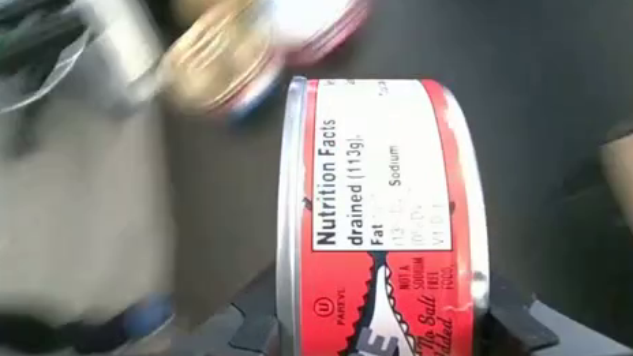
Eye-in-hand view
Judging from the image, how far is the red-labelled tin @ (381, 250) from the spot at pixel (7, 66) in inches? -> 23.3
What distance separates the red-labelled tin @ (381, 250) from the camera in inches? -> 2.8
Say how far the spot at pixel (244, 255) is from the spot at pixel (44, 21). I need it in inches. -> 14.3
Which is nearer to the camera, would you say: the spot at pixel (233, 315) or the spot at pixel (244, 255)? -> spot at pixel (233, 315)
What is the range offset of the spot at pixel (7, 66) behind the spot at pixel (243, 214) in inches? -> 5.1
